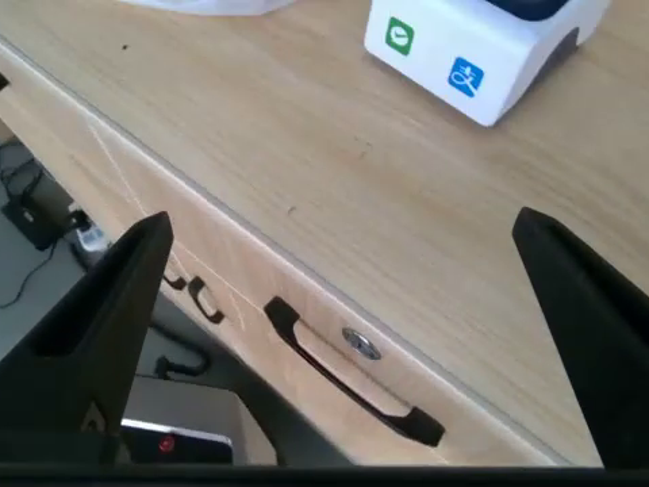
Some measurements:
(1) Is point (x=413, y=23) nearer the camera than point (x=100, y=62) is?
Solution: Yep
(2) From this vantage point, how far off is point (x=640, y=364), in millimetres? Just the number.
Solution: 77
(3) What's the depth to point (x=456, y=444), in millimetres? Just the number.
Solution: 255
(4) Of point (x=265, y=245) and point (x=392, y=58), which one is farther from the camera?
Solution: point (x=392, y=58)
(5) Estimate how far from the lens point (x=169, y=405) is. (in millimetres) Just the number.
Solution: 888
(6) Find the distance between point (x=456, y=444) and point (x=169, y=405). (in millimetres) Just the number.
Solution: 774
